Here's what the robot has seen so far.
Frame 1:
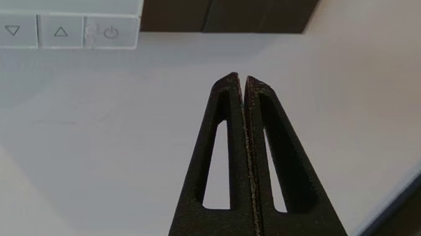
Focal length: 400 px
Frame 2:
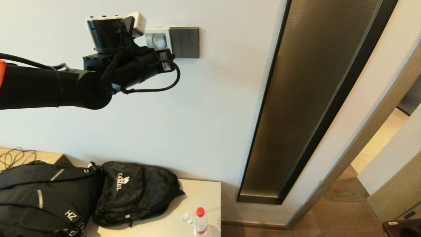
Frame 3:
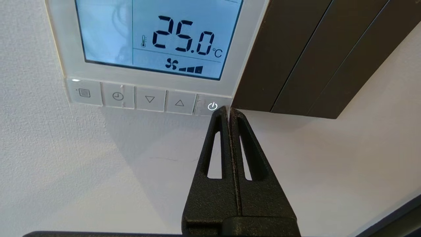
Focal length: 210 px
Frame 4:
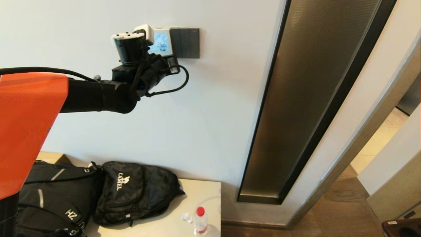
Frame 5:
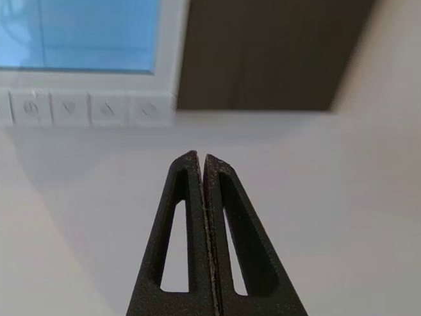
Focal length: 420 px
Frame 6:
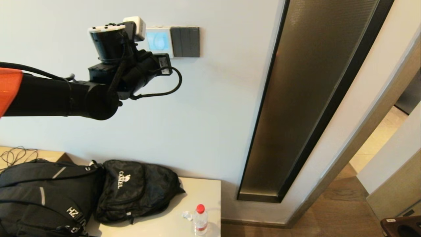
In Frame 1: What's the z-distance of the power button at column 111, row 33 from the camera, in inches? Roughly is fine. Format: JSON {"result_in": 6}
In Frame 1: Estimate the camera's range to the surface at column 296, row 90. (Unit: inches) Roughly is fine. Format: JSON {"result_in": 9}
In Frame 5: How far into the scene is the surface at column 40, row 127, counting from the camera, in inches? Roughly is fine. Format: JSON {"result_in": 7}
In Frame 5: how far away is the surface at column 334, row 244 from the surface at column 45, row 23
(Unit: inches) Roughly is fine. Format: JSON {"result_in": 9}
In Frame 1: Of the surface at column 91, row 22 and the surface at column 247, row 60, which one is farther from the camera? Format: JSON {"result": "surface at column 247, row 60"}
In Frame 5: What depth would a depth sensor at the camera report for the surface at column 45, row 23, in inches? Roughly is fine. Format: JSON {"result_in": 6}
